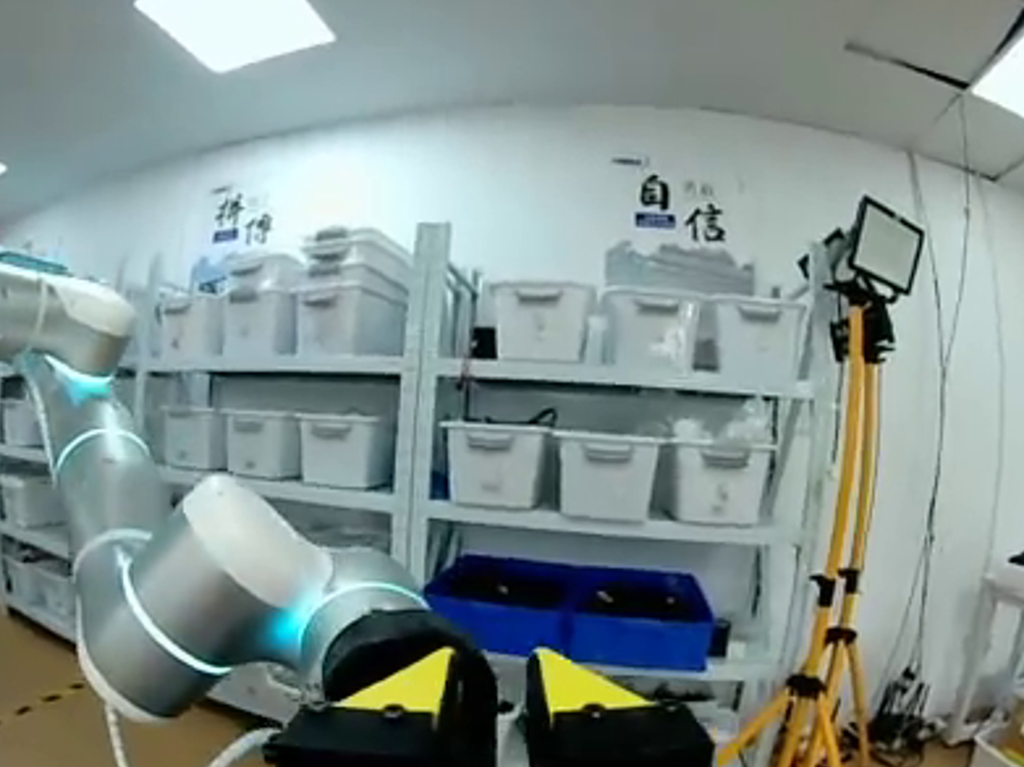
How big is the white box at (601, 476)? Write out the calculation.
Real span ≈ 24.5 cm
Edges: (562, 474), (653, 479)
Apparent span = sqrt((653 - 562)^2 + (479 - 474)^2) = 91 px
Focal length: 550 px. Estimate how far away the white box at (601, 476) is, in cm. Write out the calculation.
Depth = focal length * real span / apparent span = 550 * 24.5 / 91 = 148.1 cm
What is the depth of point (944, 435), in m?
1.770
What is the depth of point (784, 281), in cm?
189.6
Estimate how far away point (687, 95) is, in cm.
185.5
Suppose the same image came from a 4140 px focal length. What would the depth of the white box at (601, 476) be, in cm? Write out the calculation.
Depth = focal length * real span / apparent span = 4140 * 24.5 / 91 = 1114.6 cm
